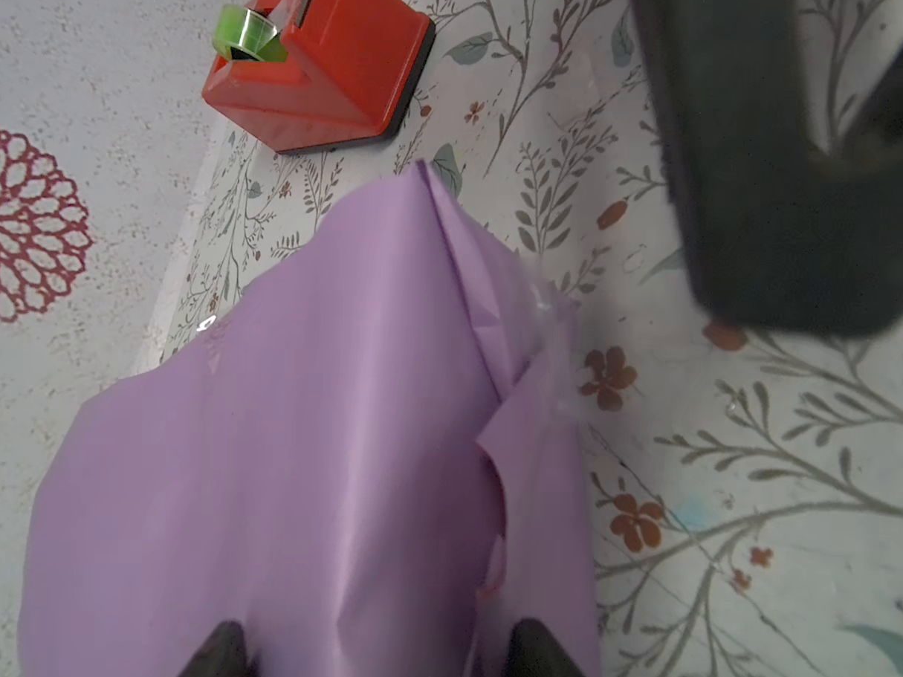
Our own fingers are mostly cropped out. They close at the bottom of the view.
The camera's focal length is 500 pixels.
the red tape dispenser forward offset from the jaw tips along the approach axis: 0.229 metres
the red tape dispenser vertical displacement from end effector boresight, wrist camera: 0.086 metres up
TCP lateral offset to the red tape dispenser: 0.030 metres left
